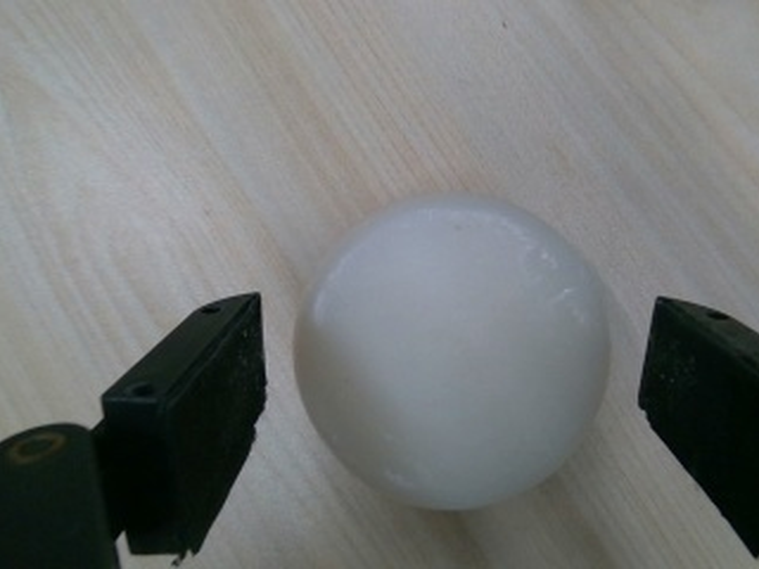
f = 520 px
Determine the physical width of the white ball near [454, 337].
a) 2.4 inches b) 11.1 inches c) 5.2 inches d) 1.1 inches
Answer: a
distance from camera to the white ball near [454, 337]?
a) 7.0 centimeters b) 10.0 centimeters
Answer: b
